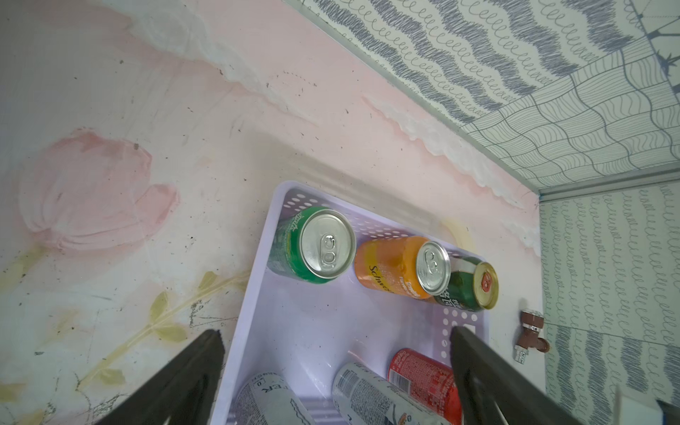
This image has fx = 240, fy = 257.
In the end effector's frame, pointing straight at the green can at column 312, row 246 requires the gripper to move down.
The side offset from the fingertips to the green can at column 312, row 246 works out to 1.9 cm left.
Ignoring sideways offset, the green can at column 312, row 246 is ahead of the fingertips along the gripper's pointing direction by 10.1 cm.
